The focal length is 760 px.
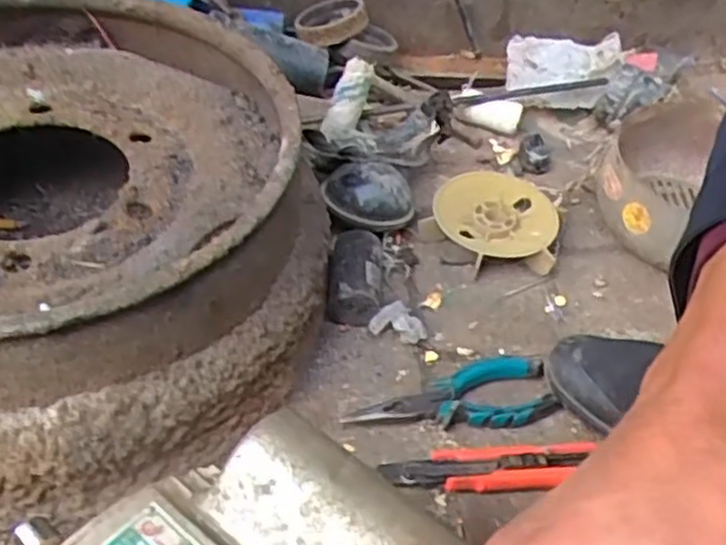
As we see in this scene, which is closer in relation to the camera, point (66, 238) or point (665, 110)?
point (66, 238)

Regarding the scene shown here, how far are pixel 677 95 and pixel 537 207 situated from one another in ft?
1.228

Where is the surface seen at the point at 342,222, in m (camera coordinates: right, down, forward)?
(-0.019, -0.045, 0.687)

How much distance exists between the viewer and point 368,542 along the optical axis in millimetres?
301

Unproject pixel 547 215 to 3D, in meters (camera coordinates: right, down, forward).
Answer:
(0.171, -0.053, 0.704)

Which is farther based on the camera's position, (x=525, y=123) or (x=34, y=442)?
(x=525, y=123)

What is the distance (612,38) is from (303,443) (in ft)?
2.229

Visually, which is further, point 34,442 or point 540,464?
point 540,464

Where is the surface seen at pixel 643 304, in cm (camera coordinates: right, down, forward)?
(25.1, 2.8, 68.2)

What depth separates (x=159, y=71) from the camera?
2.167 feet

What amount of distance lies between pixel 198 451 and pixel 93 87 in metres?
0.343

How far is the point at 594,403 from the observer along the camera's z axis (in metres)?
0.562

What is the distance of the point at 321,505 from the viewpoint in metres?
0.311

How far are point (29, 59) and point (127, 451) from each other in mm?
393

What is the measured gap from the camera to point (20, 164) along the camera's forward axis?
0.707 m

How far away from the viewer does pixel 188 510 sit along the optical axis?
328 millimetres

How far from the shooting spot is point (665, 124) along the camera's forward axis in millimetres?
767

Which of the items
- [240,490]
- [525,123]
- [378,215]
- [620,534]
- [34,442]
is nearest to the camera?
[620,534]

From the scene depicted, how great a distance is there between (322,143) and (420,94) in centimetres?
21.5

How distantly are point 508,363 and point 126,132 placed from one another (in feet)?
1.185

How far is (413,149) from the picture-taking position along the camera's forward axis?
755mm

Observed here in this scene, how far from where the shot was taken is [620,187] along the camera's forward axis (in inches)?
27.25

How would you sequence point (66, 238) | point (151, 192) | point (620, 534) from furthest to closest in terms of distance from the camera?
point (151, 192), point (66, 238), point (620, 534)
